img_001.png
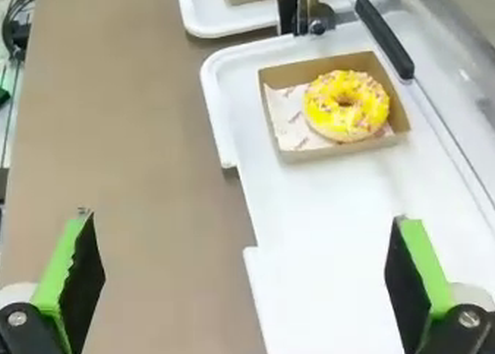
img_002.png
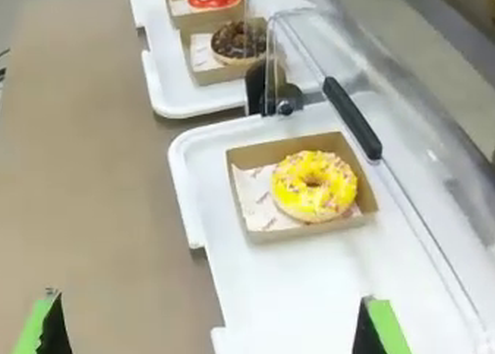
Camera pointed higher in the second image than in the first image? yes
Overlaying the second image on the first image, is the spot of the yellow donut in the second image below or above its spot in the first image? below
